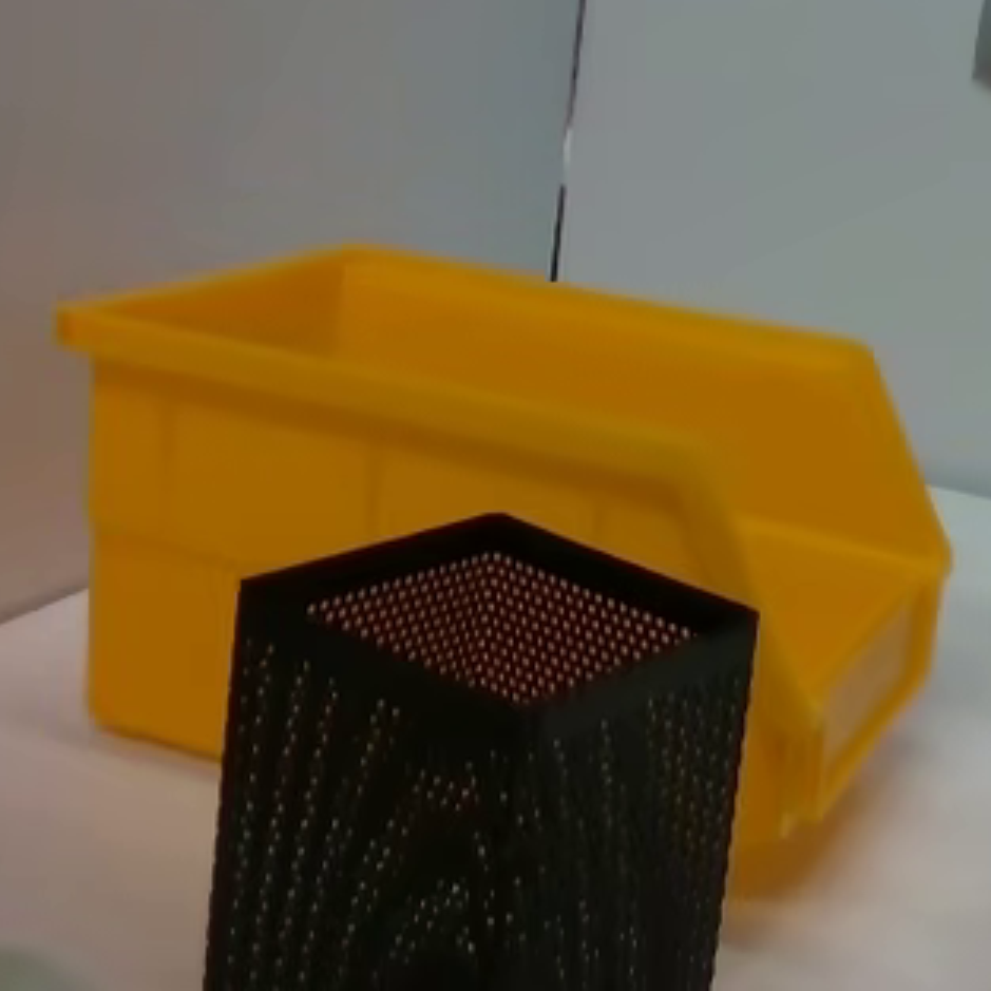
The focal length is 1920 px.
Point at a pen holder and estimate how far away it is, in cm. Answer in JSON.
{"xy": [489, 720], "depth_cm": 32.5}
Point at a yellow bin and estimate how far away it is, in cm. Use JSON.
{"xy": [327, 403], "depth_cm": 48.3}
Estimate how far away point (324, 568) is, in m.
0.37
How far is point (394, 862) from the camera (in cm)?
34.1
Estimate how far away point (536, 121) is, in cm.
89.7
